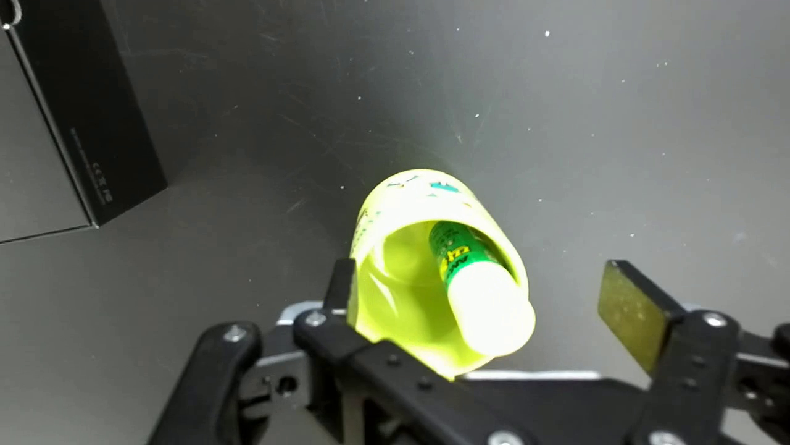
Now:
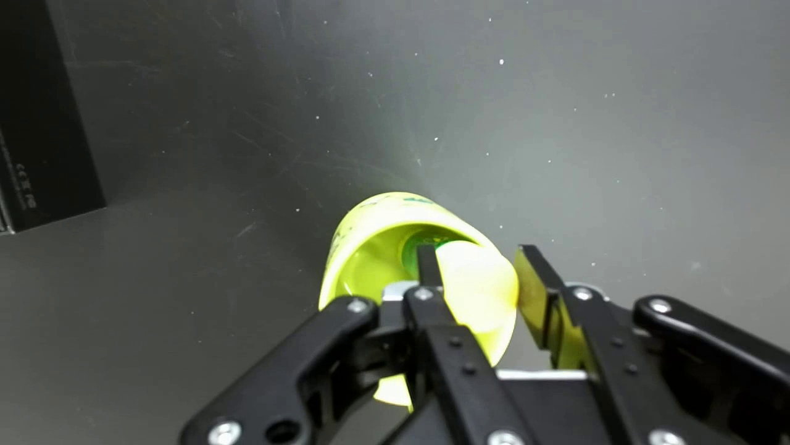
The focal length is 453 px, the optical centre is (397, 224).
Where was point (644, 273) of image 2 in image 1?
[683, 245]
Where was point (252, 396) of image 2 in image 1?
on the gripper
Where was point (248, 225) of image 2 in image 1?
[296, 202]
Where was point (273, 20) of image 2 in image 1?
[313, 1]
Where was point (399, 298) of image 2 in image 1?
moved
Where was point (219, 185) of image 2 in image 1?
[268, 166]
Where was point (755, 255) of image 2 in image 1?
out of view
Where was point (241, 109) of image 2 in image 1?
[285, 92]
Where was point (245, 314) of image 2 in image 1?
[297, 282]
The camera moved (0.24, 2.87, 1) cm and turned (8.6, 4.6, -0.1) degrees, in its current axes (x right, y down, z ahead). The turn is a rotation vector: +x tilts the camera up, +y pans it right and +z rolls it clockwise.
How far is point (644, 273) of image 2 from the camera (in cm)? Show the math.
Match in image 1: (683, 245)
Lens distortion: small
Without the rotation = (683, 245) rotated by (-8.6, -4.6, 0.1) degrees = (639, 312)
Disparity in y = 312 - 273 = 39 px
Pixels from centre = 312 - 224 = 88 px
Depth = (focal length · move down - pixels from centre · move ahead) / disparity = (453 · 2.87 - 88 · 1) / 39 = (1300.11 - 88) / 39 = 1212.11 / 39 = 31.1 cm
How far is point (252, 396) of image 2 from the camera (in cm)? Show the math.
Match in image 1: it moves with the camera, so can't triangulate
Depth ≈ 8.7 cm
